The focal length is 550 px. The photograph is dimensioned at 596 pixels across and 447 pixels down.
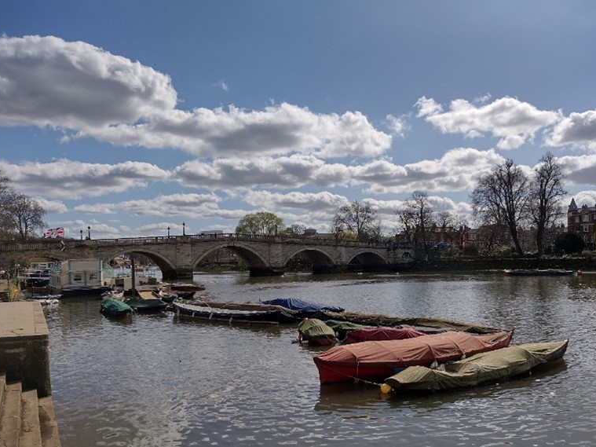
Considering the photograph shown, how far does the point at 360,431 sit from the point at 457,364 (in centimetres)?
473

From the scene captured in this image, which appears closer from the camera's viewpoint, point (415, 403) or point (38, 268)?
point (415, 403)

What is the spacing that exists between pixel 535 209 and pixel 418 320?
198ft

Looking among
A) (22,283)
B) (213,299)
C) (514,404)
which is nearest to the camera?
(514,404)

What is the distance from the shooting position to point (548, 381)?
1595 cm

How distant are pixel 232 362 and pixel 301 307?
39.8ft

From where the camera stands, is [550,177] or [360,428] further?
[550,177]

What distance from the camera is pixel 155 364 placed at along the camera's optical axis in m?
18.9

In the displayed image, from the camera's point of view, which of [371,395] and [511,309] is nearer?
[371,395]

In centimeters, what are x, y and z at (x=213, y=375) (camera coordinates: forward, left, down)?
(1710, 262, 475)

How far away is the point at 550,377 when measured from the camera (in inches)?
646

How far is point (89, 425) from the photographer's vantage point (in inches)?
493

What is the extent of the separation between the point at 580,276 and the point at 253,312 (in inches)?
1919

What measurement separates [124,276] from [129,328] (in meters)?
31.8

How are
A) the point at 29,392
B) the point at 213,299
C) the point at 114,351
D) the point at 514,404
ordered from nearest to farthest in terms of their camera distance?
the point at 29,392, the point at 514,404, the point at 114,351, the point at 213,299

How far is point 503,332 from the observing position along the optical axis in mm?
20115

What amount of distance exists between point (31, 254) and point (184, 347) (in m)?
43.1

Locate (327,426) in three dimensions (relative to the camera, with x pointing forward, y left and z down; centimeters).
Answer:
(1228, -66, 454)

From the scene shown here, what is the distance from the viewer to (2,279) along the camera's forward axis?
51.8m

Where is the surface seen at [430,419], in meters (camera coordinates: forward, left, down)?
(12.55, -3.02, 4.47)

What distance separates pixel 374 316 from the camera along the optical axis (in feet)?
89.4

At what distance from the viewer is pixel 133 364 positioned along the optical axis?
62.4 feet

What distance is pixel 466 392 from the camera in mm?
14600
